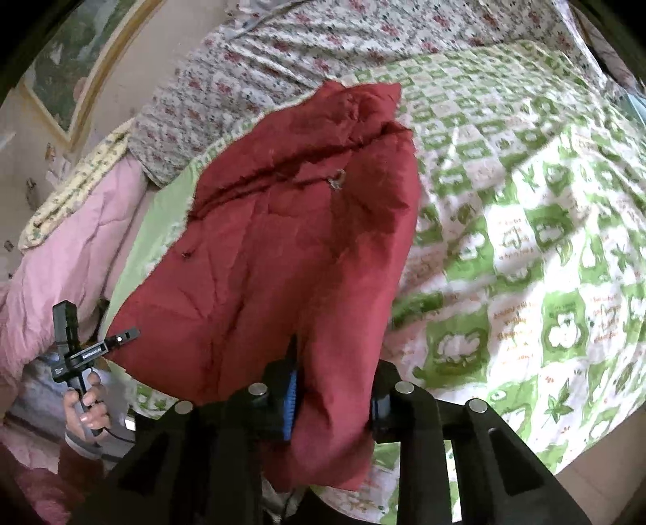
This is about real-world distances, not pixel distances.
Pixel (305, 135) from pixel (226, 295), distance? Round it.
approx. 24 centimeters
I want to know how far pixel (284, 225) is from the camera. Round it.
approx. 26 centimeters
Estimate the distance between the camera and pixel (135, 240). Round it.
approx. 75 centimeters
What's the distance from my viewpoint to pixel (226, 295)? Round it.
approx. 28 centimeters
